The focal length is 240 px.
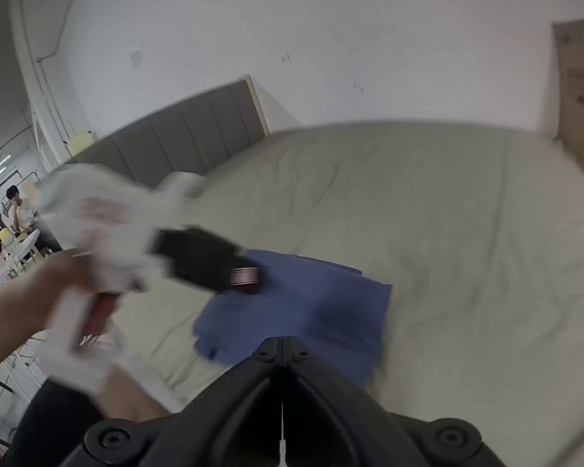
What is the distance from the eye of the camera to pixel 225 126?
1092 mm

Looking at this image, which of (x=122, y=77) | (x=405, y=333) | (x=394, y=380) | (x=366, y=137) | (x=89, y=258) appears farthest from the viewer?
(x=122, y=77)

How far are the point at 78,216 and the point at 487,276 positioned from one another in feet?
1.56

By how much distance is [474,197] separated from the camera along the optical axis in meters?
0.40

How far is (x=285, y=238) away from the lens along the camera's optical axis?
1.507ft

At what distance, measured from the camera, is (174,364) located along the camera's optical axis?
28.9cm

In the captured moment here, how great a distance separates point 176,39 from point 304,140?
4.143ft

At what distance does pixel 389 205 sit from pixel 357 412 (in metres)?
0.45

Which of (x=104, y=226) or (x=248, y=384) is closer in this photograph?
(x=248, y=384)

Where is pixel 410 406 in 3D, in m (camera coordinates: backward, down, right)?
(-0.182, 0.170, 0.120)

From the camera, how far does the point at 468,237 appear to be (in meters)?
0.33

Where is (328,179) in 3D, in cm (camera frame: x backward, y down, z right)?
(-61.6, -14.0, 9.6)

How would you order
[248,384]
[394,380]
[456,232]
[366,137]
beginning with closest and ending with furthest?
[248,384] → [394,380] → [456,232] → [366,137]

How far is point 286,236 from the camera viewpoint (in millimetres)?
464

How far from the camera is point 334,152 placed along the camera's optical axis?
2.524ft

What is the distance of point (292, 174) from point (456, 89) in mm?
793

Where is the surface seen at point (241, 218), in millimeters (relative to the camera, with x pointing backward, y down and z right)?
(-571, -36, -119)

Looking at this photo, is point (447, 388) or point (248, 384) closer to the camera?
point (248, 384)

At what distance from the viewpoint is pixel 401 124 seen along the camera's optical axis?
883 mm

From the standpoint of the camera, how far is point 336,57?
0.92 m

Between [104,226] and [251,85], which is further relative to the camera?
[251,85]

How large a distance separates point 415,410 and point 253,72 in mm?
1494

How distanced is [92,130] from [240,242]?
4.12m
